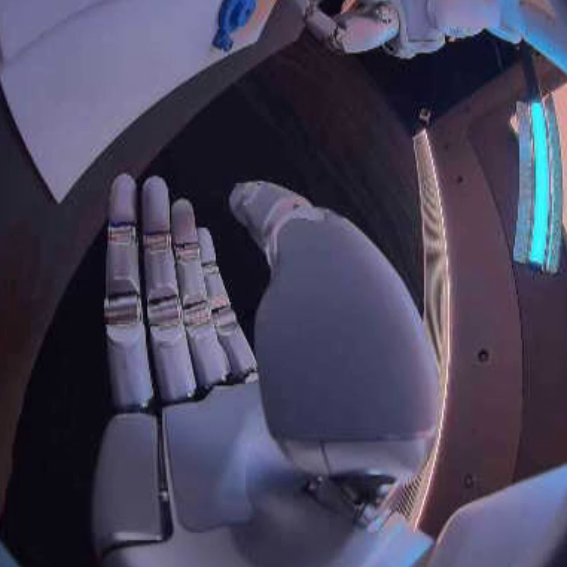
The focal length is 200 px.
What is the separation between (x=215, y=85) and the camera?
29.0 centimetres

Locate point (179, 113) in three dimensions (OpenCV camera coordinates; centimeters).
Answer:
(-16.5, -21.9, 24.5)

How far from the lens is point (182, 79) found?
0.541 feet

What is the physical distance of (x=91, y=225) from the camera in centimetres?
16.9

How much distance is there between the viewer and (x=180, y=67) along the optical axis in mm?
150

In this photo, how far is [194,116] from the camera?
270 millimetres

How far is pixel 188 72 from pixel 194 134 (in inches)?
4.68

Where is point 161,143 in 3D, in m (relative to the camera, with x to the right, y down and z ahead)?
(-0.181, -0.167, 0.232)

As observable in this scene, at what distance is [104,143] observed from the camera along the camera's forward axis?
11.4cm

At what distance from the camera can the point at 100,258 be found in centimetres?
18.6

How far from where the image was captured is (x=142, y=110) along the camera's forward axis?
13.7 cm

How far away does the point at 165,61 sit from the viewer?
0.414 ft

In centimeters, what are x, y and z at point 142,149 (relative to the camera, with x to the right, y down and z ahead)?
(-19.7, -14.9, 20.7)
